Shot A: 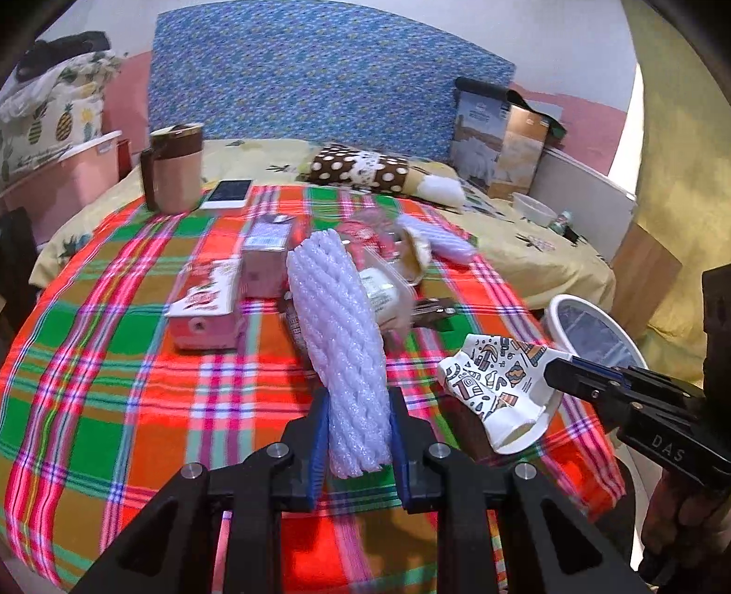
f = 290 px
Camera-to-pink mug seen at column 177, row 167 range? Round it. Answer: Depth: 32cm.
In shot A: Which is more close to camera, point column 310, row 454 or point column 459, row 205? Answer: Point column 310, row 454, I think.
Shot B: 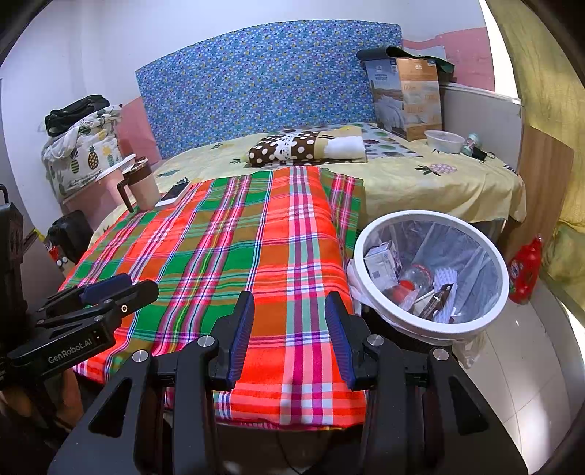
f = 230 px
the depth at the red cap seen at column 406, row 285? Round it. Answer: Depth: 27cm.
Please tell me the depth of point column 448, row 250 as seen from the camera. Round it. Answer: Point column 448, row 250 sits about 33cm away.
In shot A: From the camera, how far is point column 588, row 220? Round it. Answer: About 100cm from the camera.
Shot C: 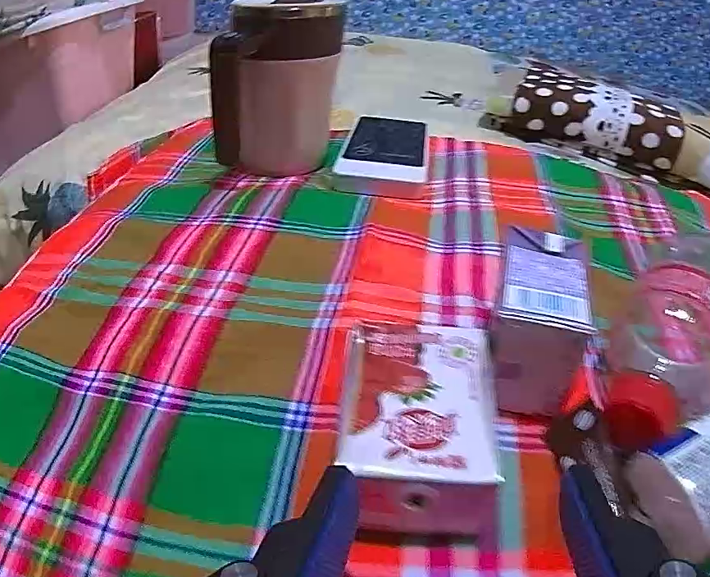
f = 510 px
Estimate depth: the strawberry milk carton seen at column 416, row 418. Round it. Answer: The camera is 16cm from the strawberry milk carton seen at column 416, row 418.
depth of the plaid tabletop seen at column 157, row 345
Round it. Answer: The plaid tabletop seen at column 157, row 345 sits about 23cm away.
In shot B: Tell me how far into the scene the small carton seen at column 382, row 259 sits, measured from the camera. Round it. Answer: About 27cm.
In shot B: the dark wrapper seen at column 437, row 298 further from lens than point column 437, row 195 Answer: no
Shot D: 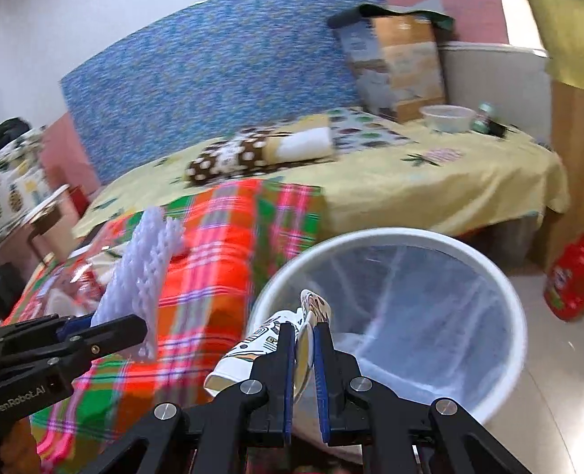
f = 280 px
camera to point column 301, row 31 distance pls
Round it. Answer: That's 118cm.
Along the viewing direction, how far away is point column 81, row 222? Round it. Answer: Roughly 104cm.
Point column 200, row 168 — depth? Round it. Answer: I'd say 85cm.
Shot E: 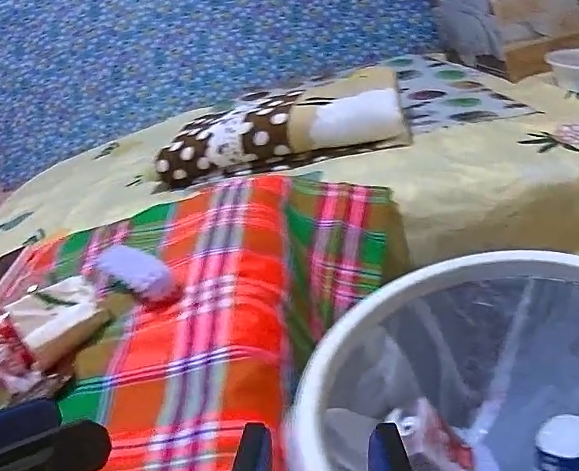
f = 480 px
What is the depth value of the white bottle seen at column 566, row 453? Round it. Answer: The white bottle seen at column 566, row 453 sits about 24cm away.
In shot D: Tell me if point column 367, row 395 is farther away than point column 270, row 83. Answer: no
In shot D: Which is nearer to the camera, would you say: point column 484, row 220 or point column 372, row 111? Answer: The nearer one is point column 484, row 220.
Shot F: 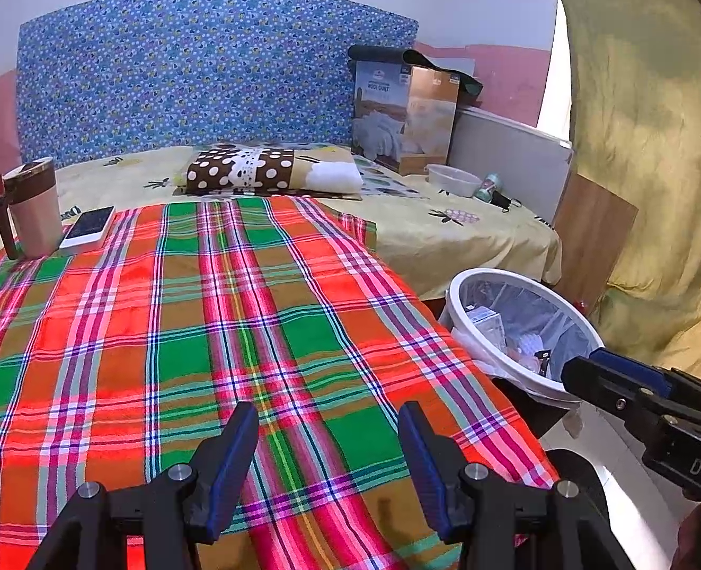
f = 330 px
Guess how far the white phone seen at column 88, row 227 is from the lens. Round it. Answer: I'd estimate 37cm.
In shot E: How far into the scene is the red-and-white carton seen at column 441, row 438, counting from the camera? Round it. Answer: Somewhere near 29cm.
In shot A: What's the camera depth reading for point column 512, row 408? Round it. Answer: 14cm, roughly.
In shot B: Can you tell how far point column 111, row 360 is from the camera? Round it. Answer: I'd say 19cm.
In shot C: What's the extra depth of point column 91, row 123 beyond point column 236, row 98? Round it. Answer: Looks like 39cm.
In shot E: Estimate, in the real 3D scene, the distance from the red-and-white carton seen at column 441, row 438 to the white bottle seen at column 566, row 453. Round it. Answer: Just about 9cm.
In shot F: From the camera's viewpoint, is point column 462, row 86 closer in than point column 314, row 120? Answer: yes
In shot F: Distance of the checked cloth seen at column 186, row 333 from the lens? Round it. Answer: 25cm or so.
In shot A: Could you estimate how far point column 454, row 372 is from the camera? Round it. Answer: 18cm or so.
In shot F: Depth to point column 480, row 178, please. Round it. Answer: Looks like 135cm.
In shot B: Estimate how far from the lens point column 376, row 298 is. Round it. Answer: I'd say 23cm.
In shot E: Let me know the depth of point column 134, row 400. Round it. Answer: Its depth is about 29cm.
